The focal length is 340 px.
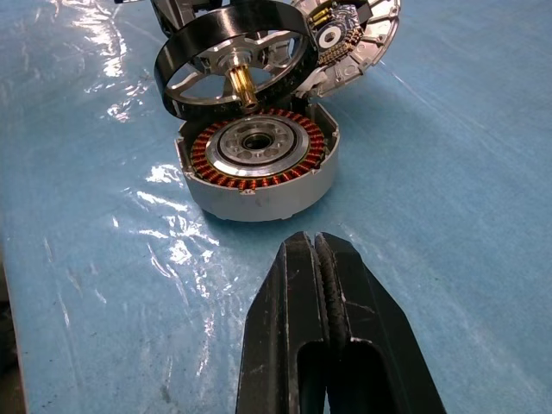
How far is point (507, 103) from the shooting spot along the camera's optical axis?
9.69 inches

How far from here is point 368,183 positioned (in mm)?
213

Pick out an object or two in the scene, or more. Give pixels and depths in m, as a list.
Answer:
- motor housing (260,164): 0.183 m

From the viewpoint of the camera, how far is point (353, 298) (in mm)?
69

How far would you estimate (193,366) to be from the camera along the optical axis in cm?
15.7

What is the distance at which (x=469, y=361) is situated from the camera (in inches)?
6.08

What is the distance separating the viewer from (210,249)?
190 mm

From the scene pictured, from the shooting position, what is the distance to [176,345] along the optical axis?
0.163 meters

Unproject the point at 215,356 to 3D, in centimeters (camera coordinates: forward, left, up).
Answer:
(15.9, 2.5, -6.8)

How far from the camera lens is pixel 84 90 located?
29.0cm

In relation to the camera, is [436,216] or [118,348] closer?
[118,348]

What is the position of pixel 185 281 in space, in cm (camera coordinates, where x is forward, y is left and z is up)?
(18.0, 4.4, -3.8)

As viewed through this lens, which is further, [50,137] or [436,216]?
[50,137]

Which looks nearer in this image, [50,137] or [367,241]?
[367,241]

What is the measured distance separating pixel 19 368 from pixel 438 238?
0.729 ft

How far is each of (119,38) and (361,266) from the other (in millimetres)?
360

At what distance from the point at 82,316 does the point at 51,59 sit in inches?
10.82

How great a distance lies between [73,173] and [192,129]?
9.4cm
